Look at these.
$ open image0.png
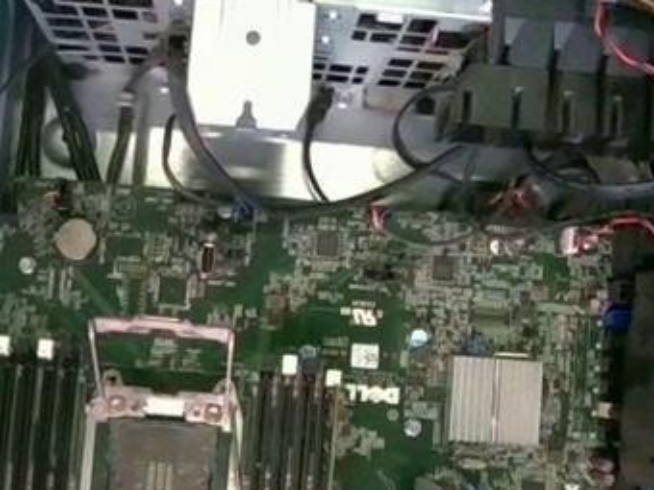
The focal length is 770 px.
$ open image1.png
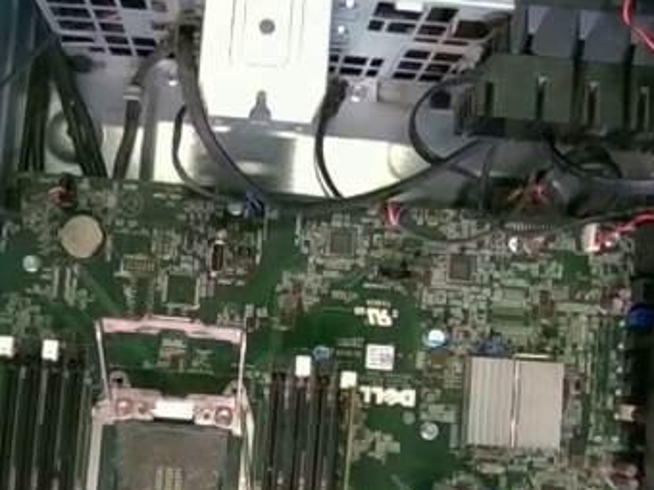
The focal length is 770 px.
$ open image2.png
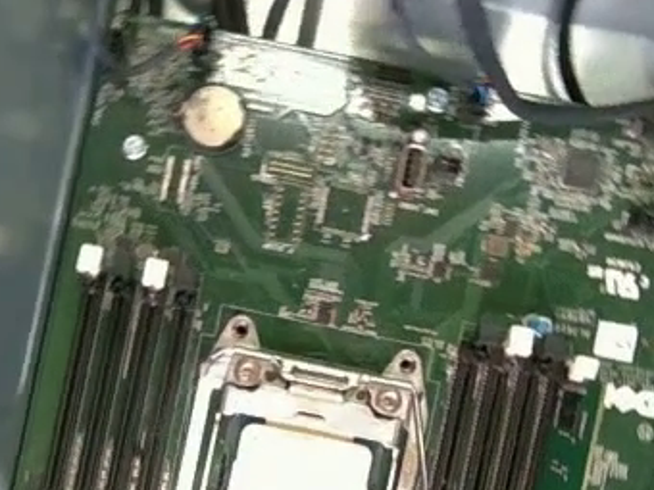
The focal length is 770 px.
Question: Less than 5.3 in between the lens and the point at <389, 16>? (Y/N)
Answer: N

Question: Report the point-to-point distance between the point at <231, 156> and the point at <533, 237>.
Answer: about 4.1 in

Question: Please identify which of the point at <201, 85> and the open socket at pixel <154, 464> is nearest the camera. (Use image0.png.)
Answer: the point at <201, 85>

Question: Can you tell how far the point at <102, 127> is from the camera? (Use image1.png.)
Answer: about 15.1 in

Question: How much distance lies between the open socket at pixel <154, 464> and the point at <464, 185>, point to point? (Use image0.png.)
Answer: about 8.0 in

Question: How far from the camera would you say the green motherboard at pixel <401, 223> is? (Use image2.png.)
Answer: about 10.2 in

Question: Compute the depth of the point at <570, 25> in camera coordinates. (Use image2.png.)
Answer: about 10.9 in

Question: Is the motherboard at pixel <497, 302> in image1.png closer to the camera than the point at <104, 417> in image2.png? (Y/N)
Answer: N

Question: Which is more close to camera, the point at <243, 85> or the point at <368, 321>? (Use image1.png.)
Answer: the point at <243, 85>

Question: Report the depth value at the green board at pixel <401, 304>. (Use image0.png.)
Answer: about 15.0 in

